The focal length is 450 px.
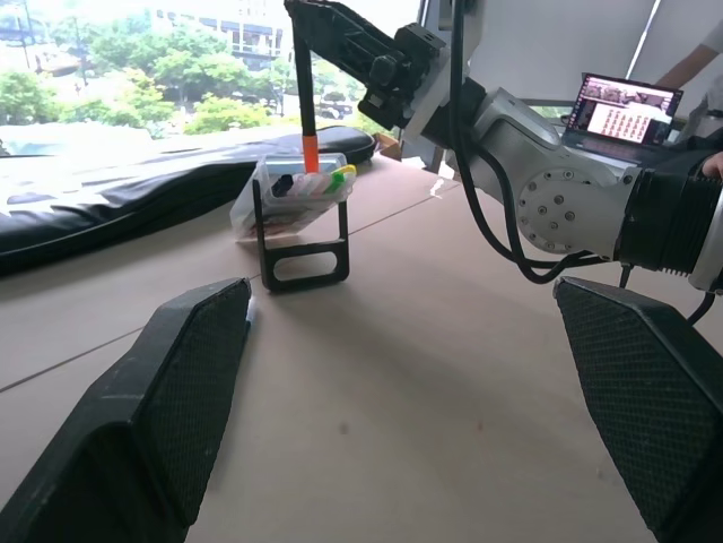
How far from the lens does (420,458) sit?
0.788 feet

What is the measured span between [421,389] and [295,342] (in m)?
0.09

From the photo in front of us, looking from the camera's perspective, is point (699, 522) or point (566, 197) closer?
point (699, 522)

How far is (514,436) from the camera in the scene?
0.868ft

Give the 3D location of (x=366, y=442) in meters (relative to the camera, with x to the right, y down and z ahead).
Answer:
(0.003, 0.093, 0.244)

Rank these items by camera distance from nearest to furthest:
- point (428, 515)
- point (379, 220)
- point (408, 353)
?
point (428, 515)
point (408, 353)
point (379, 220)

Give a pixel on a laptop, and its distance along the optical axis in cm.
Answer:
(625, 104), 127.6 cm

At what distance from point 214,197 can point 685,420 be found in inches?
18.63

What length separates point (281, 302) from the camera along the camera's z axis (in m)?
0.35

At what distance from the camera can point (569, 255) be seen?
27.5cm

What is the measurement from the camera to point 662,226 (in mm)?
234

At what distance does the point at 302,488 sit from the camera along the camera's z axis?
215mm

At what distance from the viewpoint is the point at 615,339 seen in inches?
3.01

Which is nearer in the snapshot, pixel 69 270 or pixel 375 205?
pixel 69 270

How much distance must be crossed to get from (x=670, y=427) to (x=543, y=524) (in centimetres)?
19.0

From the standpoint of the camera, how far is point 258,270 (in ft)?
1.27

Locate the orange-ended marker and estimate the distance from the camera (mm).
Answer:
(305, 95), 295 mm

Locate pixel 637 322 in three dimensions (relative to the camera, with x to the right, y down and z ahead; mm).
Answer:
(45, 8, 71)

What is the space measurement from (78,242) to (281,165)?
0.18 metres
